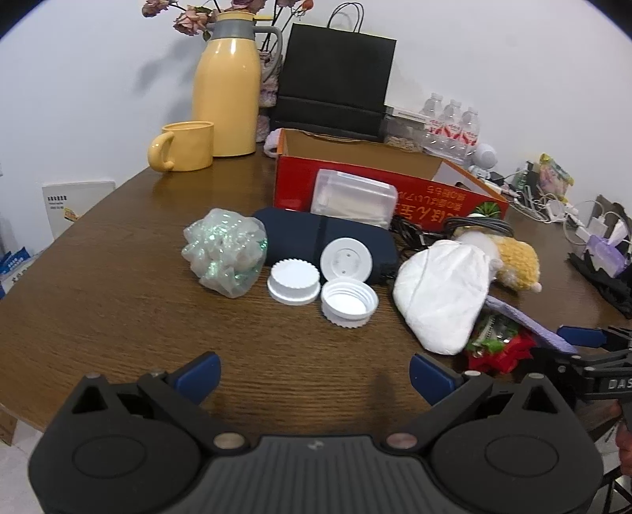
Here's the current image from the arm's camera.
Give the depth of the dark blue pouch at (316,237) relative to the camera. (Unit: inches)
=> I'd estimate 9.7 in.
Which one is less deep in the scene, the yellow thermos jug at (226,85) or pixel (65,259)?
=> It's pixel (65,259).
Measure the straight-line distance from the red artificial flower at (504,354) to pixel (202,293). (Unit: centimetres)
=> Close to 22.3 cm.
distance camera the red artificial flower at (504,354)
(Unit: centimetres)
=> Depth: 16.5 cm.
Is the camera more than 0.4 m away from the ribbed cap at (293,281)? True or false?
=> false
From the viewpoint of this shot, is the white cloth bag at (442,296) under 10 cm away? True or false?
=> false
